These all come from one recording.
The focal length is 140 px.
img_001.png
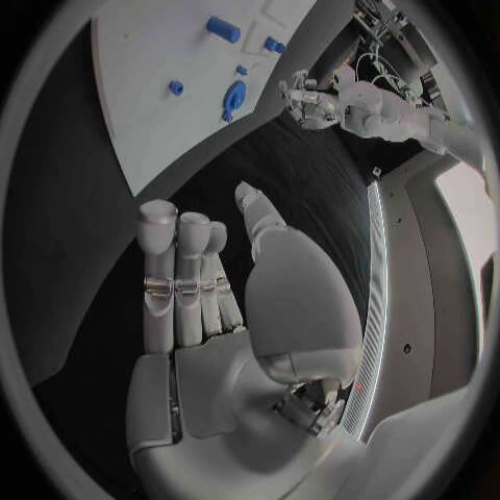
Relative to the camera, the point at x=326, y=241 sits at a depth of 917 millimeters.
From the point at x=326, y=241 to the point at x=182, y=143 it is 993 millimeters.
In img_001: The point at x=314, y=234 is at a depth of 877 millimeters.
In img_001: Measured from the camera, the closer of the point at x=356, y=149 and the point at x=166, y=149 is the point at x=166, y=149.
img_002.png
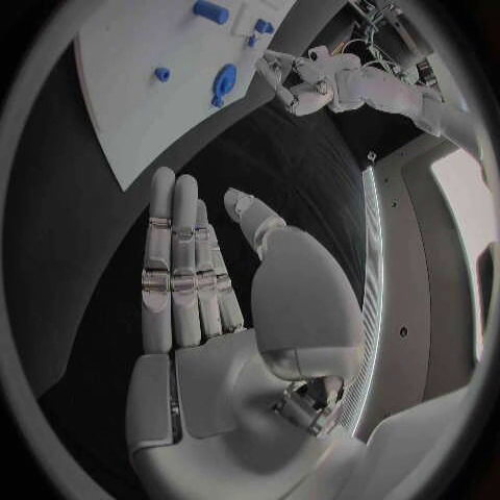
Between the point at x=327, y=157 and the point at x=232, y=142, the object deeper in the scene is the point at x=327, y=157.
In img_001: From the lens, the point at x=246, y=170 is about 745 millimeters away.
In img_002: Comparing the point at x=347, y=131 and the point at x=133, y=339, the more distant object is the point at x=347, y=131.
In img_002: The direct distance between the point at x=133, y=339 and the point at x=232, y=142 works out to 843 millimeters.
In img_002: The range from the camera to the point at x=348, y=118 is 1270 millimeters.
